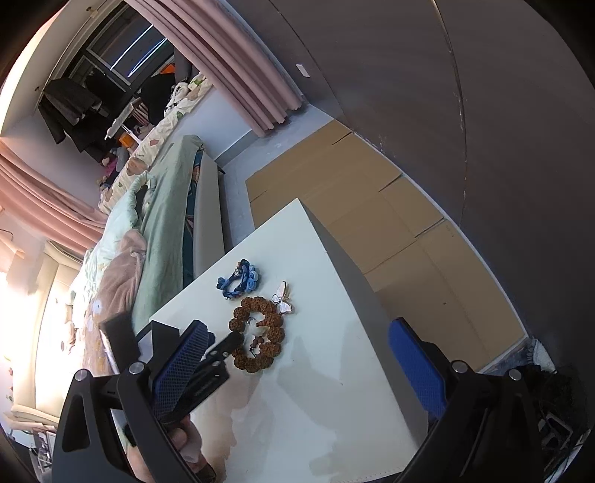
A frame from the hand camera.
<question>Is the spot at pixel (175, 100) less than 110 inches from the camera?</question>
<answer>yes</answer>
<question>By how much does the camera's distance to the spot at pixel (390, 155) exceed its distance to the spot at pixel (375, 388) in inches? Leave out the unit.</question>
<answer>25.0</answer>
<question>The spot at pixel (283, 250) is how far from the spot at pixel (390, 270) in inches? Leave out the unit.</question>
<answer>18.6</answer>
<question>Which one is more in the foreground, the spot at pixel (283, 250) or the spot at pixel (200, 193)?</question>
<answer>spot at pixel (283, 250)</answer>
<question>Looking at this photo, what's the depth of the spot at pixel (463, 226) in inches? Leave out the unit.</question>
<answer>21.5</answer>
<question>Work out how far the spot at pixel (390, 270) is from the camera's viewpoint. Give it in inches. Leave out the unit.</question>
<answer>26.2</answer>
